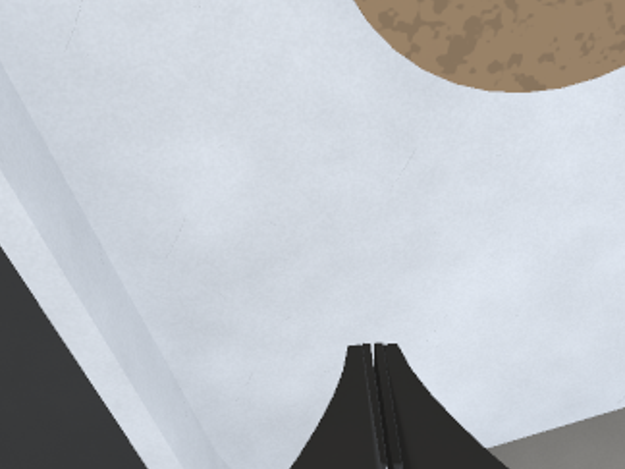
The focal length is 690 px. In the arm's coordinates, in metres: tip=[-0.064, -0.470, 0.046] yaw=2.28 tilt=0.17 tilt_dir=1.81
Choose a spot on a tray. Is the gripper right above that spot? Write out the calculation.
Tray: at (305, 159)
Spot straight below the gripper: (327, 215)
Offset right in the picture: about -0.004 m
Offset up in the picture: about 0.015 m
Picture right, in the arm's axes = (cos(yaw), sin(yaw)) = (cos(2.28), sin(2.28)) = (-0.651, 0.759)
Picture up, in the arm's axes = (-sin(yaw), cos(yaw)) = (-0.759, -0.651)
Move = offset right * picture right + offset up * picture up = -0.004 * (-0.651, 0.759) + 0.015 * (-0.759, -0.651) = (-0.009, -0.013) m
Goal = tip + move = (-0.064, -0.470) + (-0.009, -0.013) = (-0.073, -0.483) m
Length of the move = sqrt((-0.009)^2 + (-0.013)^2) = 0.016 m
Lined up (within 0.02 m)? 0.016 < 0.02, so yes
